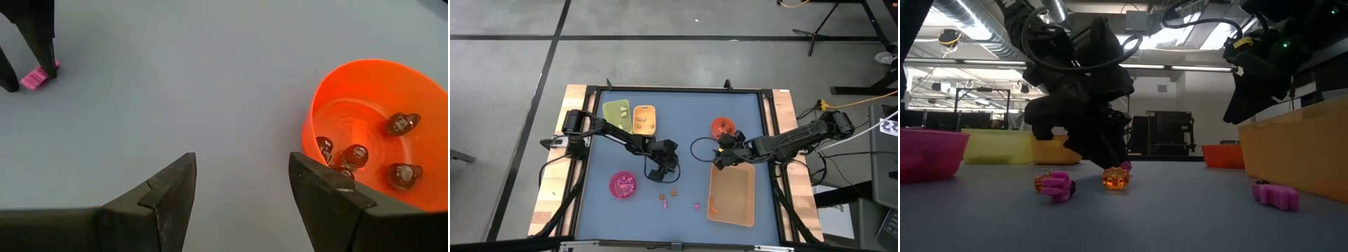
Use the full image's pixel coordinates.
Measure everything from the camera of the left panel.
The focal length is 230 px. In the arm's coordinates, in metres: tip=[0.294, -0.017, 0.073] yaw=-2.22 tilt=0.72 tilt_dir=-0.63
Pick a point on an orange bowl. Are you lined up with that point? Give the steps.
Orange bowl: at (371, 119)
Spot straight below the gripper: (237, 183)
Error right in the image ≈ 0.123 m
Error up in the image ≈ 0.057 m
Image right, in the arm's axes = (cos(yaw), sin(yaw)) = (cos(-2.22), sin(-2.22)) = (-0.605, -0.797)
Image up, in the arm's axes = (-sin(yaw), cos(yaw)) = (0.797, -0.605)
Move = error right * image right + error up * image up = 0.123 * (-0.605, -0.797) + 0.057 * (0.797, -0.605) = (-0.029, -0.133) m
Target = tip + move = (0.294, -0.017) + (-0.029, -0.133) = (0.265, -0.150) m
Length of the move = sqrt((-0.029)^2 + (-0.133)^2) = 0.136 m
Lined up (within 0.02 m)? 0.136 >= 0.02, so no
